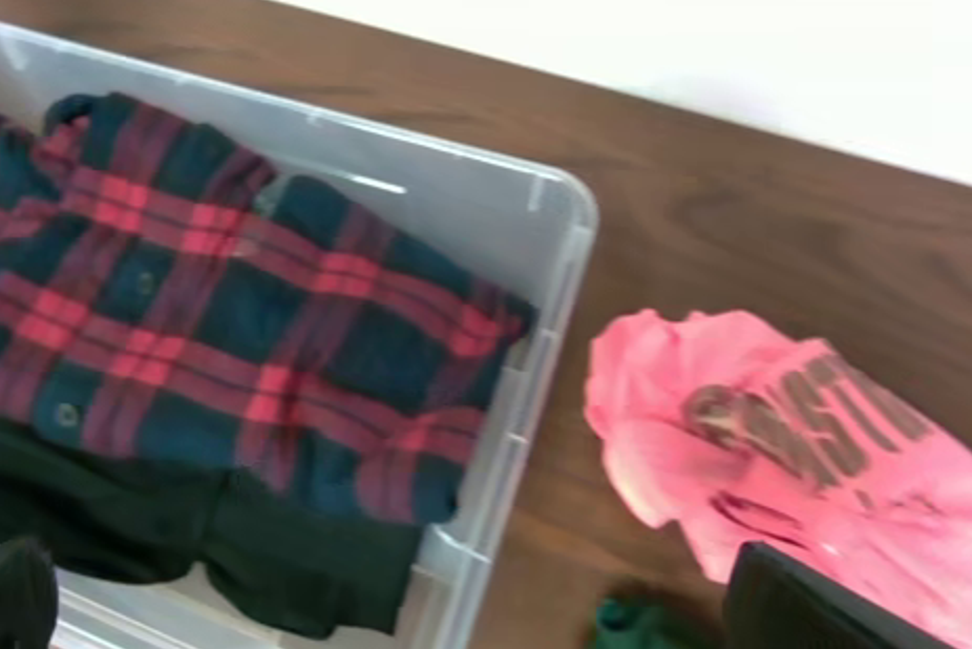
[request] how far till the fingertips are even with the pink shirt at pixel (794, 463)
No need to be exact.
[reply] Around 22 cm.
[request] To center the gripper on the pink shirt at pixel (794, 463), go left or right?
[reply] Right.
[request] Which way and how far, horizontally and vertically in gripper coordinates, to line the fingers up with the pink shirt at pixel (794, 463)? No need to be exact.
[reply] 21 cm right and 13 cm down.
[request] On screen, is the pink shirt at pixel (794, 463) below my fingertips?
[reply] No.
